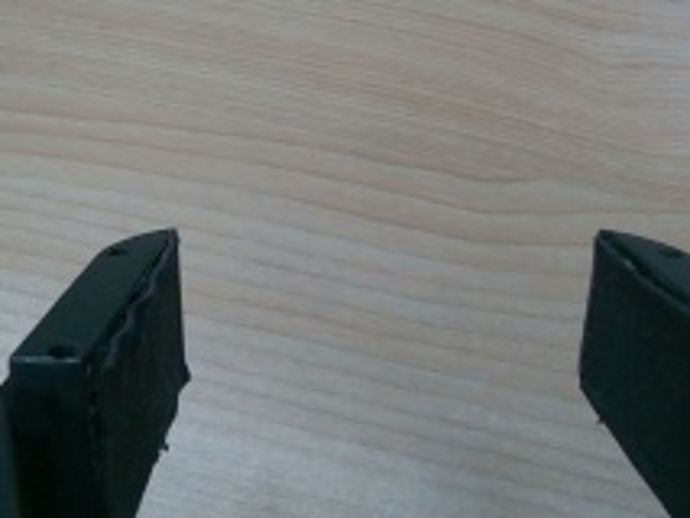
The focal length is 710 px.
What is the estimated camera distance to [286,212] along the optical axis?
0.564 feet

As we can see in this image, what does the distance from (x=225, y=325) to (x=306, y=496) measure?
0.041 meters

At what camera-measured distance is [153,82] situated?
0.650 feet

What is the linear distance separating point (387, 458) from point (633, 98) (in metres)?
0.118

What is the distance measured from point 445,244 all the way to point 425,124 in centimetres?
3.8

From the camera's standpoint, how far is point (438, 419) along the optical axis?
0.467ft

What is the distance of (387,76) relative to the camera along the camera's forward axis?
0.645ft

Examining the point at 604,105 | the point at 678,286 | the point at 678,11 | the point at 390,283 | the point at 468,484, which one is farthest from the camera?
the point at 678,11

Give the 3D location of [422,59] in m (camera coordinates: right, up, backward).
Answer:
(0.022, 0.057, -0.200)

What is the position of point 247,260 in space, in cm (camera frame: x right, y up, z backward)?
(-2.3, 0.0, -16.4)

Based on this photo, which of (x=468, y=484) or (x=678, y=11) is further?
(x=678, y=11)

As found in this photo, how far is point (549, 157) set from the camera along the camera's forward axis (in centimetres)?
17.8

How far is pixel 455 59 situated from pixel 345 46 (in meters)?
0.032

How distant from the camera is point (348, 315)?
15.6cm

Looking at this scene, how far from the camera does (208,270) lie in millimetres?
163

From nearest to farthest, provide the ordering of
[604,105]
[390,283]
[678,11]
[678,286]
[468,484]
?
[678,286]
[468,484]
[390,283]
[604,105]
[678,11]

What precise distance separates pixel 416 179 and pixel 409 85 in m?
0.034

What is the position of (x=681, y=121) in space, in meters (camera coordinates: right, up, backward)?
(0.087, 0.036, -0.184)

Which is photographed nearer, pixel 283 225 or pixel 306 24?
pixel 283 225

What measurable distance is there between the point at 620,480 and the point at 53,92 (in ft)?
0.572

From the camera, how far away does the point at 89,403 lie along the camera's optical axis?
0.067 m

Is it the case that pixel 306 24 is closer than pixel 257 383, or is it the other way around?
pixel 257 383

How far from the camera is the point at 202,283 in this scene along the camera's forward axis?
161 millimetres
